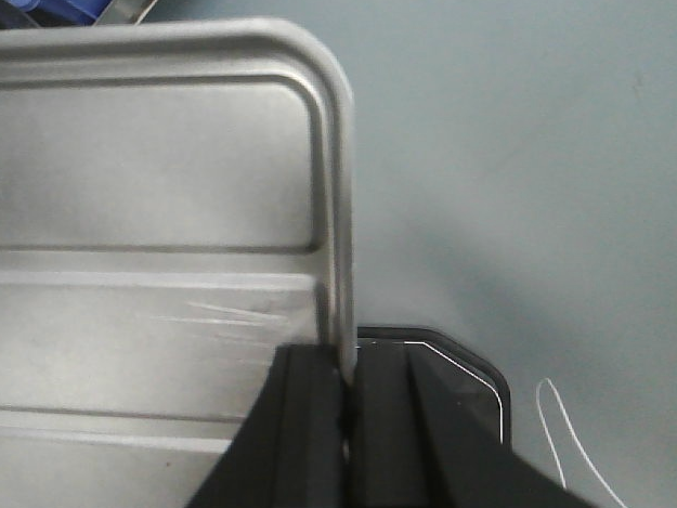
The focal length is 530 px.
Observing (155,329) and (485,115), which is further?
(485,115)

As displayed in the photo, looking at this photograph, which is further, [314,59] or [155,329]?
[155,329]

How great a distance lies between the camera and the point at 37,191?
4.73 inches

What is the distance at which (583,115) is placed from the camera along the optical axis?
0.907 meters

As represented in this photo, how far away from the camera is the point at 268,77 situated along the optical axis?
4.11 inches

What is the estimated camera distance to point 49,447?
14.8 cm

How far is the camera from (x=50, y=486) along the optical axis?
0.501 feet

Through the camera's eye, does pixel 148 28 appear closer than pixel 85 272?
Yes

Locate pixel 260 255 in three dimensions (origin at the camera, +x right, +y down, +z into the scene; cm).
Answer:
(-1.7, 0.0, 11.9)

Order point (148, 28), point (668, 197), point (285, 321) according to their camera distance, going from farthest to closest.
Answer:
point (668, 197)
point (285, 321)
point (148, 28)

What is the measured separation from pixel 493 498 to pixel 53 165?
4.26 inches

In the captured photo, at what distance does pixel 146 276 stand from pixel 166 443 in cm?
4.8

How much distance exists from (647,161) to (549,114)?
0.606 feet

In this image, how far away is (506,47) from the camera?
93.7cm

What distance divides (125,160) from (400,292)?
87.6 cm

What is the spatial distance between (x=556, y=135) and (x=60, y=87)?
92.4cm

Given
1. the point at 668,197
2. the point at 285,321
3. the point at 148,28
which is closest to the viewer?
the point at 148,28

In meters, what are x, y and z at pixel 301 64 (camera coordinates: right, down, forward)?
(-0.007, -0.037, 0.102)

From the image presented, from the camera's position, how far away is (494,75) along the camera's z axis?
0.944 meters

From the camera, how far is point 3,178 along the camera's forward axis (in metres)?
0.121

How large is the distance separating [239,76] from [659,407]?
1.088 meters

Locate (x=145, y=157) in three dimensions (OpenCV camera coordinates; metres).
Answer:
(-0.041, -0.021, 0.114)

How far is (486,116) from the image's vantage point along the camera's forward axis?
939 millimetres
